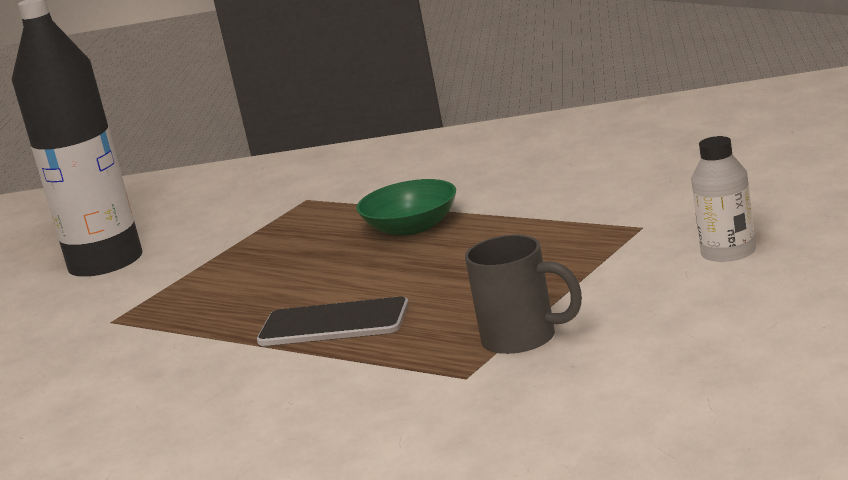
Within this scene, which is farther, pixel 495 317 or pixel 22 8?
pixel 22 8

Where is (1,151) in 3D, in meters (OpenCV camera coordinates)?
(-1.329, -0.278, 4.993)

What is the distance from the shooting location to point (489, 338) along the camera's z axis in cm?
142.8

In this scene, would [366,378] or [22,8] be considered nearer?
[366,378]

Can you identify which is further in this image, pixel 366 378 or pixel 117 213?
pixel 117 213

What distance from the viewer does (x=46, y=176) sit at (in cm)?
176.5

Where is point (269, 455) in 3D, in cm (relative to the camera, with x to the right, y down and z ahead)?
(-13.0, 18.1, 133.3)

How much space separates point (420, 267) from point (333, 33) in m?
2.492

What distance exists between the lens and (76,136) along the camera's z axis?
174.1 centimetres

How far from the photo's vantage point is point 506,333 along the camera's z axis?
141.5 cm

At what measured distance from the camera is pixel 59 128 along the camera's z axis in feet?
5.688

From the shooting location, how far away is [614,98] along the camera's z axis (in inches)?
170.92

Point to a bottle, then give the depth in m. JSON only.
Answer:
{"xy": [73, 147], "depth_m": 1.743}

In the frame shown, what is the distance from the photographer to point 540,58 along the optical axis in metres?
4.832

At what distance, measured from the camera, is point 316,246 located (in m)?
1.754

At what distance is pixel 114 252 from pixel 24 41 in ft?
0.836

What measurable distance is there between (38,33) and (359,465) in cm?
69.5

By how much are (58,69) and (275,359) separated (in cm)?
44.5
